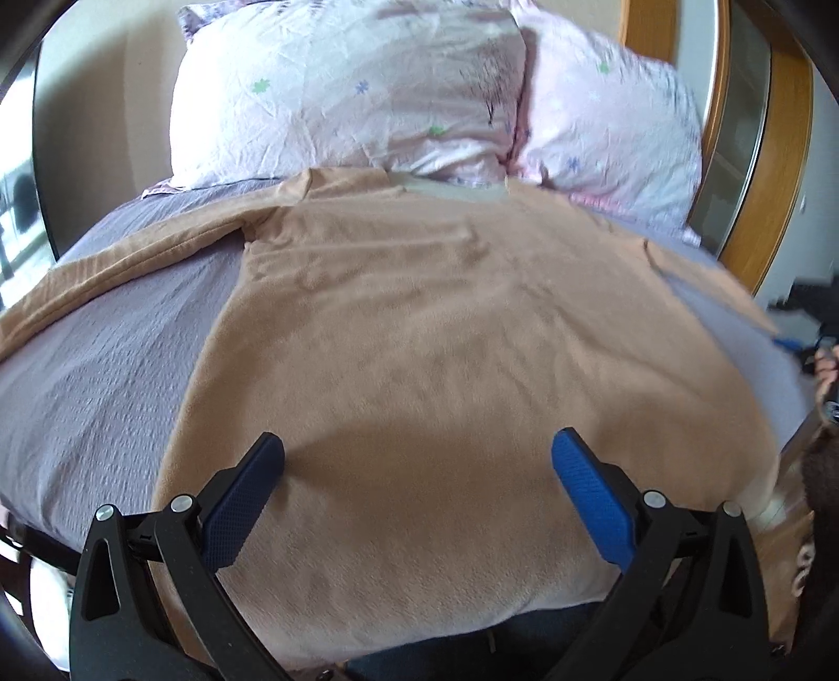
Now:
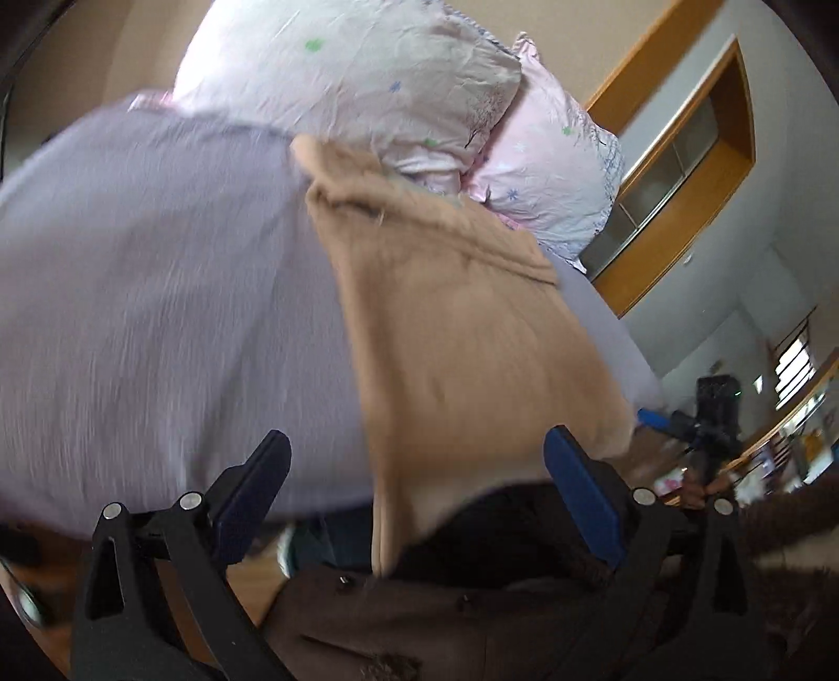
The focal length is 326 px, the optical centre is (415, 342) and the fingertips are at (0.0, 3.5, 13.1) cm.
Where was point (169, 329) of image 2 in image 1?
[66, 395]
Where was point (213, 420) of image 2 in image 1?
[61, 470]
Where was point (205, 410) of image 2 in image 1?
[58, 462]
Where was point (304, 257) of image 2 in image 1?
[203, 302]
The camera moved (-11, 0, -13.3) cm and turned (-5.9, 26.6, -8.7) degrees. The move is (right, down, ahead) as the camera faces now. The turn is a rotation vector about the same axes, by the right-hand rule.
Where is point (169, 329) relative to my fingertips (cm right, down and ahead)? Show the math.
Same point in image 1: (66, 395)
Lens distortion: too large to triangulate
Depth by eye: about 13.3 cm
Right of the camera: about -12.8 cm
Down from the camera: about -0.7 cm
From the fingertips = (right, down, depth) - fingertips = (-12.8, -0.7, 13.3) - (0.0, 3.5, 13.1) = (-12.8, -4.2, 0.2) cm
Between the fingers? no
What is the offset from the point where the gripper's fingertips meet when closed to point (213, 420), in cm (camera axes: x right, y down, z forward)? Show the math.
Same point in image 1: (61, 470)
Lens distortion: too large to triangulate
Depth by eye: about 12.1 cm
Right of the camera: about -9.0 cm
Down from the camera: about 3.4 cm
From the fingertips = (right, down, depth) - fingertips = (-9.0, 3.4, 12.1) - (0.0, 3.5, 13.1) = (-9.0, -0.1, -1.0) cm
Between the fingers? no
